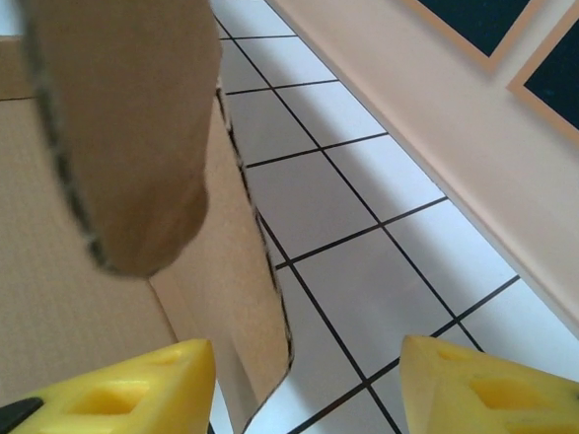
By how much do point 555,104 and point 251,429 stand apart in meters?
0.350

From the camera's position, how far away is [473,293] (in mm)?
327

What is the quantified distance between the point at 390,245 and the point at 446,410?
0.910 feet

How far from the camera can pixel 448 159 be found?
0.424 metres

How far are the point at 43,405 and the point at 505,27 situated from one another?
42.0 centimetres

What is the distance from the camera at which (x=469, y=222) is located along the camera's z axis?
1.251 feet

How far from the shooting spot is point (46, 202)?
275 millimetres

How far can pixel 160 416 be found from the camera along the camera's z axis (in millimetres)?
62

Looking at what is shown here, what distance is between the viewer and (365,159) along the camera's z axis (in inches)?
15.71

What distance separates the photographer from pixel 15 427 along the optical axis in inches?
2.29

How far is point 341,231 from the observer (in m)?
0.331

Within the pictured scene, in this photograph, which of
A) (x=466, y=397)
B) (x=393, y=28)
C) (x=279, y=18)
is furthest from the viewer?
(x=279, y=18)

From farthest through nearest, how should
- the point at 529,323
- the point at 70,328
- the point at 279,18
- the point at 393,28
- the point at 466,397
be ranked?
the point at 279,18 → the point at 393,28 → the point at 529,323 → the point at 70,328 → the point at 466,397

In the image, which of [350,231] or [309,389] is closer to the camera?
[309,389]

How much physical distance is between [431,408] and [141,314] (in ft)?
0.694

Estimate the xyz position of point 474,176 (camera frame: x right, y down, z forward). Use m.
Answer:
(0.196, -0.043, 0.405)

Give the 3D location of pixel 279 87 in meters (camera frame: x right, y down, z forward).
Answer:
(-0.011, -0.147, 0.440)

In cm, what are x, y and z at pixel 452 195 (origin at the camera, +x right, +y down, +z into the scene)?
(17.0, -2.2, 40.2)

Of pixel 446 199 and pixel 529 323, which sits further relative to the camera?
pixel 446 199

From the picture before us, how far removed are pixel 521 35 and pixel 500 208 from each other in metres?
0.162

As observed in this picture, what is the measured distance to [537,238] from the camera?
36.8cm

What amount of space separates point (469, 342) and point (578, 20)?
26.9 cm

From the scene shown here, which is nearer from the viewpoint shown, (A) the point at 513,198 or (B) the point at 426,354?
(B) the point at 426,354
